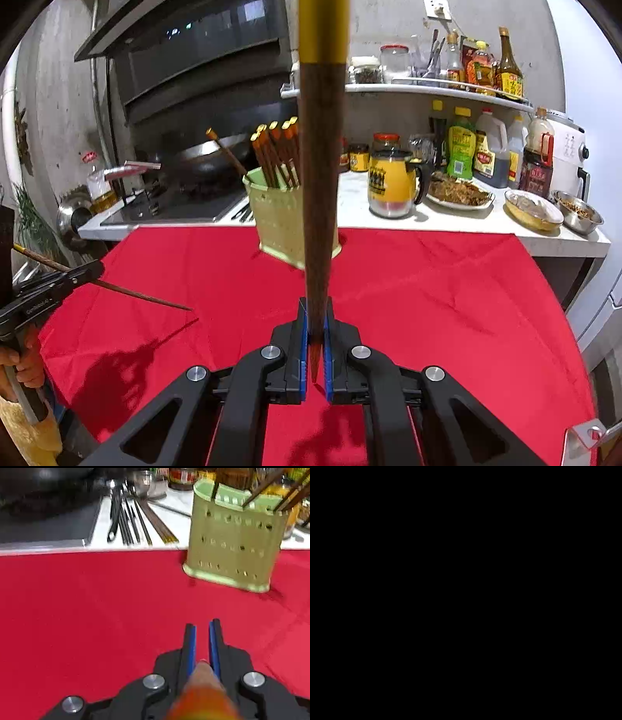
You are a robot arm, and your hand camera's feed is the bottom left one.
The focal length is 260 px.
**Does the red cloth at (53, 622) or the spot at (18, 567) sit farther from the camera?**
spot at (18, 567)

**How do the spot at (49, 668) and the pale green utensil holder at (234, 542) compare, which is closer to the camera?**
spot at (49, 668)

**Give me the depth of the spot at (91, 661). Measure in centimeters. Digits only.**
27.2

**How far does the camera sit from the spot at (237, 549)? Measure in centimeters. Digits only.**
35.0

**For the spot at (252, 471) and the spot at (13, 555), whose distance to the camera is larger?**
spot at (252, 471)

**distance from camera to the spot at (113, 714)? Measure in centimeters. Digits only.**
6.7

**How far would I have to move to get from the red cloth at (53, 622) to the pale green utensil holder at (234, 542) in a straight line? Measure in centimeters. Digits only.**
26.6

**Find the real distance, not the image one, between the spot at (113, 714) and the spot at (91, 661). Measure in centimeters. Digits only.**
21.7

